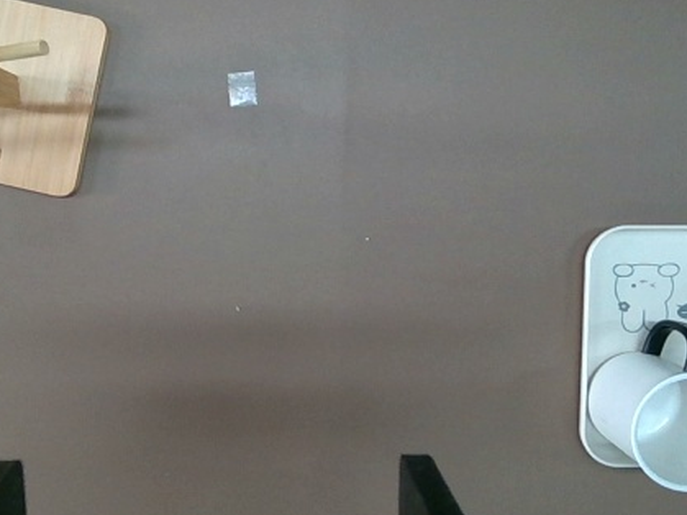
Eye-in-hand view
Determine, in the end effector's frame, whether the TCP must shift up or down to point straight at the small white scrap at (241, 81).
up
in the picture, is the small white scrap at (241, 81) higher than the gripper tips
yes
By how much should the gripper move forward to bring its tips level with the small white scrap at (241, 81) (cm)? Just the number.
41.1
